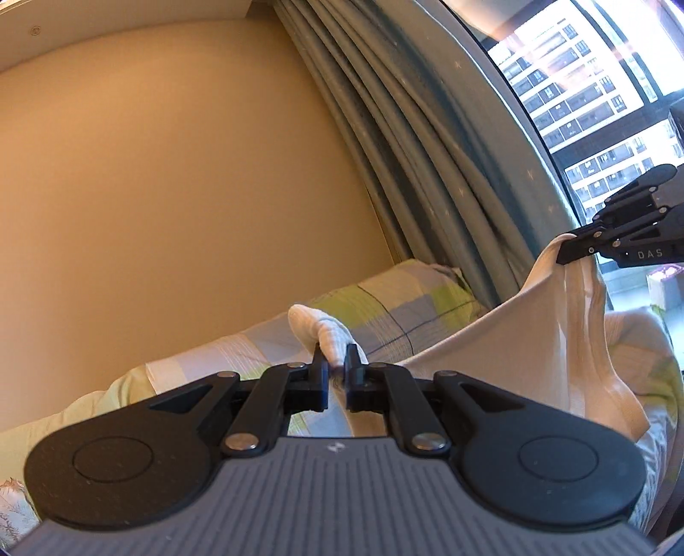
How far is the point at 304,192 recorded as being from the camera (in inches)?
43.59

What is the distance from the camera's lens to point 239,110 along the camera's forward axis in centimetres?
105.4

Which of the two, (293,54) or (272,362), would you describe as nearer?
(272,362)

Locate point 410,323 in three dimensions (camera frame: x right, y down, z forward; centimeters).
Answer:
(18.8, 12.8, 79.1)

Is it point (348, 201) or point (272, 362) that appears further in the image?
point (348, 201)

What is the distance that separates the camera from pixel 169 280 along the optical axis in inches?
32.89

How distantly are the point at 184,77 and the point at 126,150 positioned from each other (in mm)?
404

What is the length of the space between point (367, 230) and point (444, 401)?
1134mm

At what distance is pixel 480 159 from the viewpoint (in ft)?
2.619

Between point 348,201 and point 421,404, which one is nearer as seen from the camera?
point 421,404

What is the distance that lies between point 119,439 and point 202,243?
0.932m

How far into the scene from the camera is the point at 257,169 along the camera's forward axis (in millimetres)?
1043

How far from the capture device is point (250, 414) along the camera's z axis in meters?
0.069

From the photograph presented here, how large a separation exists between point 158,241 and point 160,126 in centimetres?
42.9

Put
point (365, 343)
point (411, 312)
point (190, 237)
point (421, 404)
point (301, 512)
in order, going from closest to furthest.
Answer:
point (301, 512) < point (421, 404) < point (365, 343) < point (411, 312) < point (190, 237)

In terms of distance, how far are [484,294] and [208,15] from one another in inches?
67.15

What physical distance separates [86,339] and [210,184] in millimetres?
618

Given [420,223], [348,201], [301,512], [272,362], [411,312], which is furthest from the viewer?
[348,201]

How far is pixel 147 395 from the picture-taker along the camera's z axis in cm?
48.0

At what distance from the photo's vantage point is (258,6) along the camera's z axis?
1213 mm

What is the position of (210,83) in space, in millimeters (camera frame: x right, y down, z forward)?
(-492, -742, 1023)

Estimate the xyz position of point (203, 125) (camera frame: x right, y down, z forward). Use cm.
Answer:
(-46.9, -52.4, 98.0)

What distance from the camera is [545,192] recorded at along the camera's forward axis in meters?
0.676
